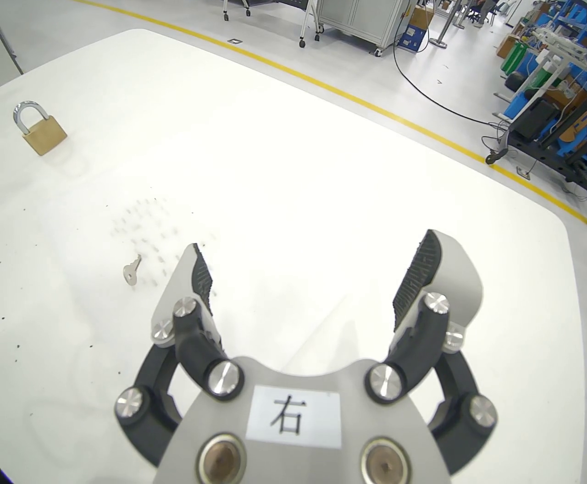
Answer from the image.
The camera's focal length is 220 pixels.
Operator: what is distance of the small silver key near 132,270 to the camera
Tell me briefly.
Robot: The small silver key near 132,270 lies at roughly 7.9 inches from the camera.
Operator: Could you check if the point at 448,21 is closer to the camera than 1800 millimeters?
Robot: no
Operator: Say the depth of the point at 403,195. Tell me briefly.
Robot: The z-distance from the camera to the point at 403,195 is 12.1 inches.
